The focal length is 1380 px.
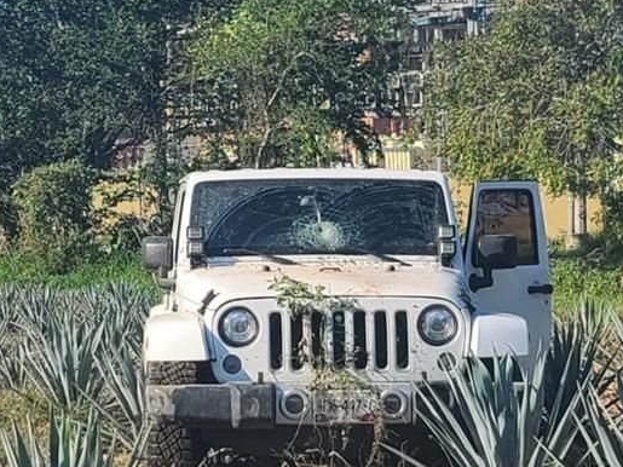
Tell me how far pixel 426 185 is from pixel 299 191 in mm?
751

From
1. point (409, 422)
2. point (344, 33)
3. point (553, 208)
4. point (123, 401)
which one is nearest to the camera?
point (409, 422)

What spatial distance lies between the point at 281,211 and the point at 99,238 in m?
18.1

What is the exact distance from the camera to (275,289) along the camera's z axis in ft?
22.3

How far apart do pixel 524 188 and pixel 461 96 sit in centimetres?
1444

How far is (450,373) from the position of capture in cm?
644

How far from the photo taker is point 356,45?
23.8 m

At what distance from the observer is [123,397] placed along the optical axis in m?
7.81

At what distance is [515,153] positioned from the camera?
21612 mm

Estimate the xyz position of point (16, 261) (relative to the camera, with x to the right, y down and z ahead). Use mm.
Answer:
(-5225, 504, 24436)

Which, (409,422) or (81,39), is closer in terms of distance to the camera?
(409,422)

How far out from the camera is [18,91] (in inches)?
1035

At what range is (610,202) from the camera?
2139 centimetres

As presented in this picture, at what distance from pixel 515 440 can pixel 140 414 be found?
247 cm

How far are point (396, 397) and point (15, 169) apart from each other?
21051 mm

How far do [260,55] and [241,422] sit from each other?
1687cm

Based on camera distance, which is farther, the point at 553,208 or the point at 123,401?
the point at 553,208

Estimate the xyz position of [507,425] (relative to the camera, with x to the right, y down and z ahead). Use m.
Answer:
(0.86, 0.84, 5.99)

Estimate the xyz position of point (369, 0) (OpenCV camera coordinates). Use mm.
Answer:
(991, -3968, 23686)

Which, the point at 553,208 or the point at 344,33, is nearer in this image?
the point at 344,33

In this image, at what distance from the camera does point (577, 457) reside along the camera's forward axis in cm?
686

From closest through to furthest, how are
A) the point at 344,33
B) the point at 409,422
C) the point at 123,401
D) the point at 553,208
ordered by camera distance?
the point at 409,422 → the point at 123,401 → the point at 344,33 → the point at 553,208

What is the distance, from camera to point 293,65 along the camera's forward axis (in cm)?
2301
